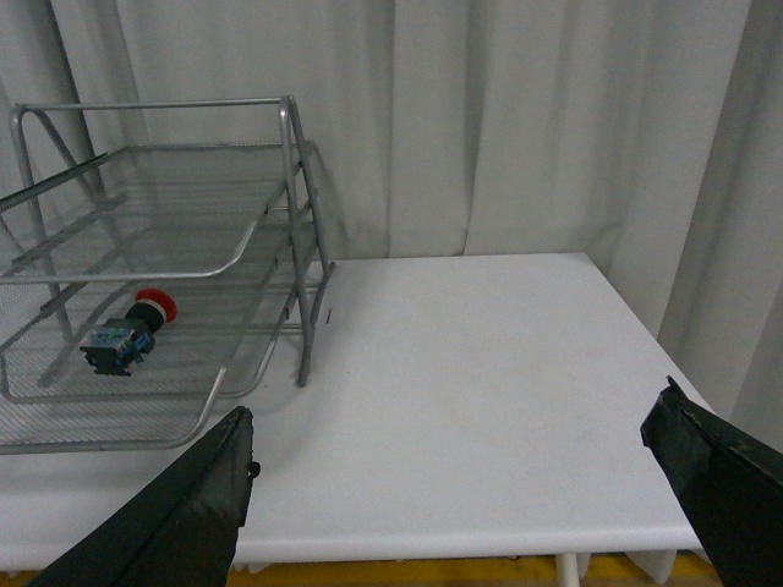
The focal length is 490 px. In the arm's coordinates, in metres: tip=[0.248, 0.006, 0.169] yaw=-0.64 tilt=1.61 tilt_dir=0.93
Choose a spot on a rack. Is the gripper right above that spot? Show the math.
Rack: at (296, 219)
Spot straight below the gripper: below the image
Gap right in the image ≈ -0.109 m
Gap up in the image ≈ 0.400 m
Image right, in the arm's axes = (cos(yaw), sin(yaw)) = (cos(-0.64), sin(-0.64)) = (0.802, -0.597)
Image up, in the arm's axes = (-sin(yaw), cos(yaw)) = (0.597, 0.802)
Move = gap right × image right + gap up × image up = -0.109 × (0.802, -0.597) + 0.400 × (0.597, 0.802) = (0.151, 0.386) m
Target = tip + move = (0.248, 0.006) + (0.151, 0.386) = (0.399, 0.392) m
Length of the move = √(0.151² + 0.386²) = 0.414 m
Lined up (within 0.02 m)? 0.414 ≥ 0.02, so no
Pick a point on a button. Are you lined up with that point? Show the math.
Button: at (129, 332)
Spot straight below the gripper: below the image
Gap right in the image ≈ -0.239 m
Gap up in the image ≈ 0.276 m
Image right, in the arm's axes = (cos(yaw), sin(yaw)) = (cos(-0.64), sin(-0.64)) = (0.802, -0.597)
Image up, in the arm's axes = (-sin(yaw), cos(yaw)) = (0.597, 0.802)
Move = gap right × image right + gap up × image up = -0.239 × (0.802, -0.597) + 0.276 × (0.597, 0.802) = (-0.027, 0.364) m
Target = tip + move = (0.248, 0.006) + (-0.027, 0.364) = (0.221, 0.370) m
Length of the move = √((-0.027)² + 0.364²) = 0.365 m
Lined up (within 0.02 m)? 0.365 ≥ 0.02, so no
